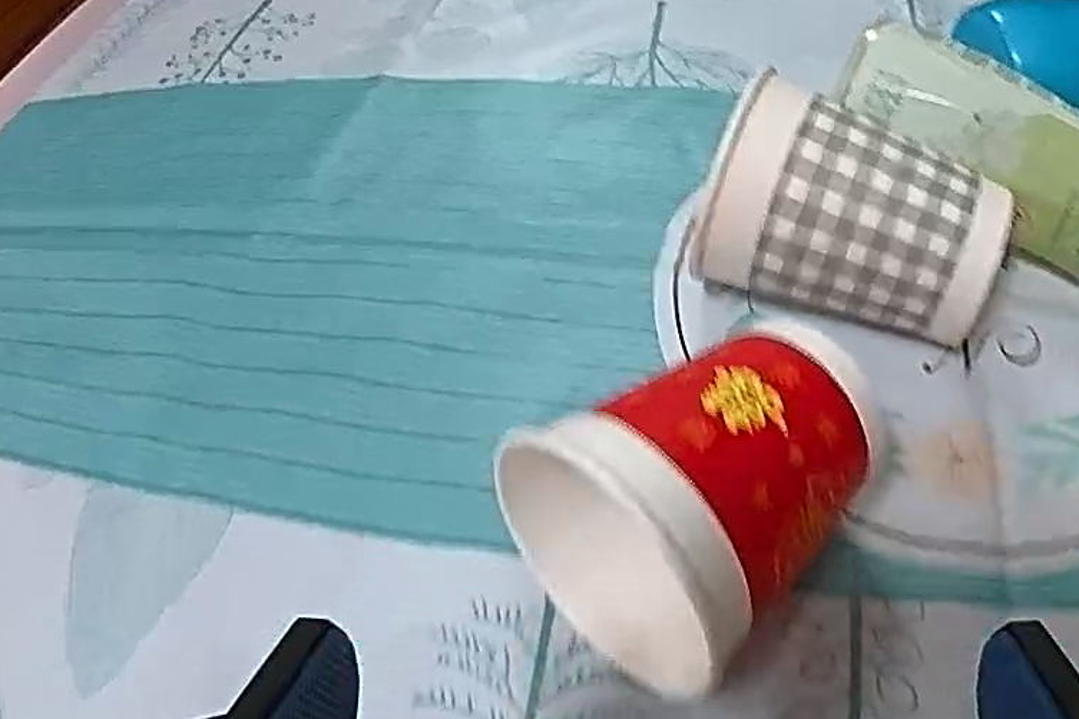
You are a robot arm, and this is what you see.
Does the red cup at (674, 509) have a width larger than 4.6 inches?
A: No
B: Yes
-> A
Measure the red cup at (674, 509) for me, longest side.
A: 3.6 inches
B: 0.7 inches
C: 1.6 inches
-> A
which is deeper the red cup at (674, 509) or the tissue box at (1063, 165)
A: the tissue box
B: the red cup
-> A
